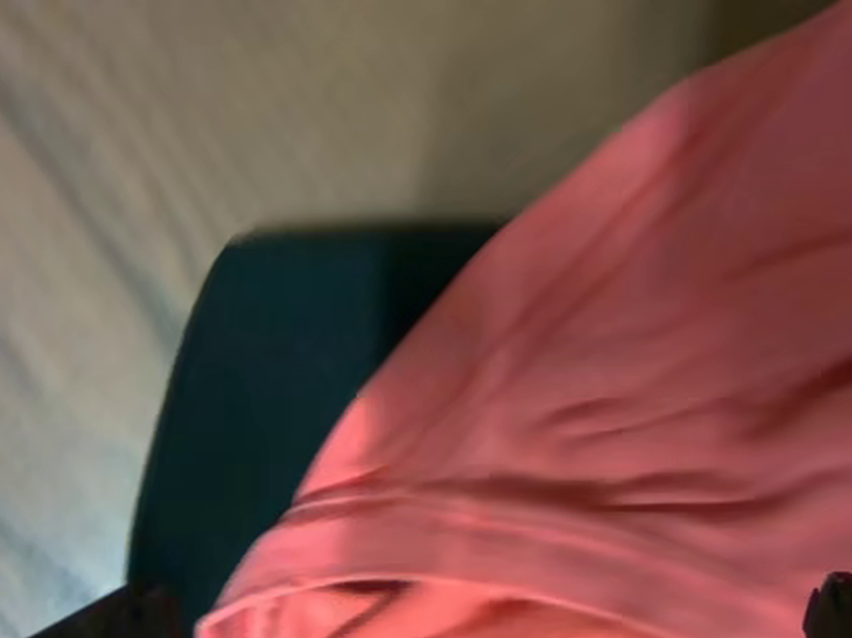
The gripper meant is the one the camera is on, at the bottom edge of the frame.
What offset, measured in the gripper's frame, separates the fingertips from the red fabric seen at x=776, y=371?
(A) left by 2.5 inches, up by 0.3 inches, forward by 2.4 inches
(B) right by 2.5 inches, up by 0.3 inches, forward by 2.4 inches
B
